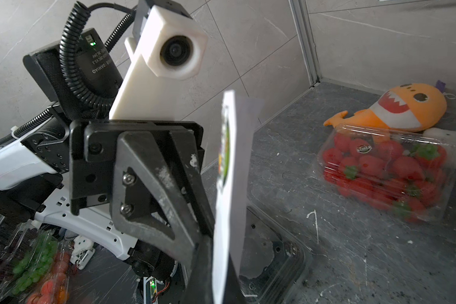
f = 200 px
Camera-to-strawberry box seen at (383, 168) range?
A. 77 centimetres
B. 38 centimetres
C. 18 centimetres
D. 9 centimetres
B
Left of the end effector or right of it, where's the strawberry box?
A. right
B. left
A
